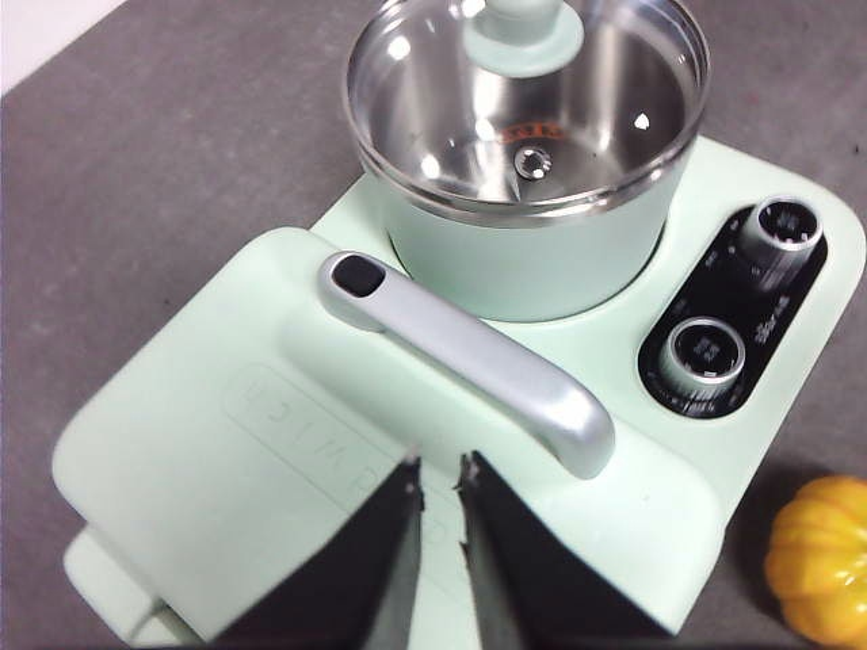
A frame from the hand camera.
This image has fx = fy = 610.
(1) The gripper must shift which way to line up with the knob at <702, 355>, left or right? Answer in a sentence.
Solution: The knob at <702, 355> lies to the gripper's right.
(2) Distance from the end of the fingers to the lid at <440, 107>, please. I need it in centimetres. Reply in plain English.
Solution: Straight-line range from the fingertips to the lid at <440, 107>: 21.6 centimeters.
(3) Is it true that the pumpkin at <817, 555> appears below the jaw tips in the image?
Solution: Yes.
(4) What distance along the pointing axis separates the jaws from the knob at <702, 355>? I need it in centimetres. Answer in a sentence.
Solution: Only counting the approach direction, the knob at <702, 355> is forward of the fingertip plane by 14.7 centimeters.
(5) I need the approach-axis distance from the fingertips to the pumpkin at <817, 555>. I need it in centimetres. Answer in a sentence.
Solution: The approach depth from the fingertips to the pumpkin at <817, 555> is about 11.2 centimeters.
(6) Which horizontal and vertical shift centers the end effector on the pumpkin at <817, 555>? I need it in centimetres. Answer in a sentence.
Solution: To point right at the pumpkin at <817, 555>, I need to shift 16.2 centimeters right and 11.8 centimeters down.
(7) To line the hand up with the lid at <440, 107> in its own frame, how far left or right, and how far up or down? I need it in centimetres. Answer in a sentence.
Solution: Aligning the claw with the lid at <440, 107> in the tool frame takes 0.2 centimeters left and 6.6 centimeters up.
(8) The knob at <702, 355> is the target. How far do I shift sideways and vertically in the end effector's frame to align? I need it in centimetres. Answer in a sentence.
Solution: The sideways and vertical offset from the gripper's axis to the knob at <702, 355> is 11.4 centimeters right and 3.7 centimeters down.
